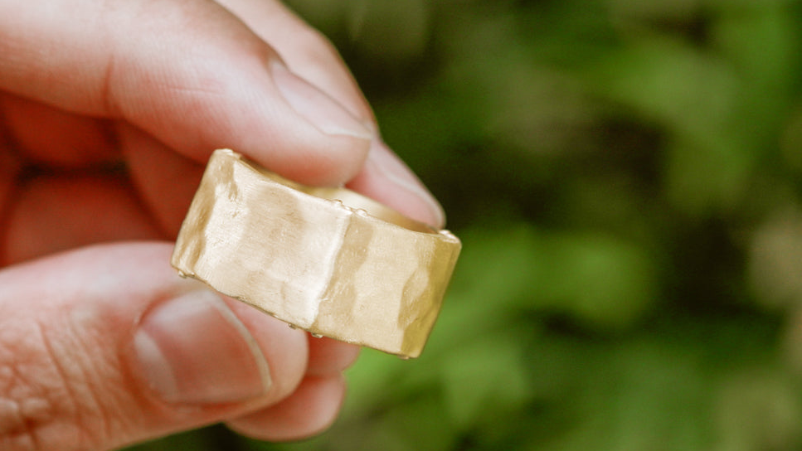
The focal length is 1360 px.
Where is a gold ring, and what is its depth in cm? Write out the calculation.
Location: (316, 255)
Opposite edges: (189, 210), (442, 301)
Apparent size = √((442 − 189)² + (301 − 210)²) = 269 px
Physical size ≈ 2.2 cm
Depth = focal length × physical size ÷ apparent size = 1360 × 2.2 ÷ 269 = 11.1 cm
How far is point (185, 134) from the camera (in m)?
0.138
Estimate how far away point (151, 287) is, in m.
0.131
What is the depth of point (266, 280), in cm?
11.1
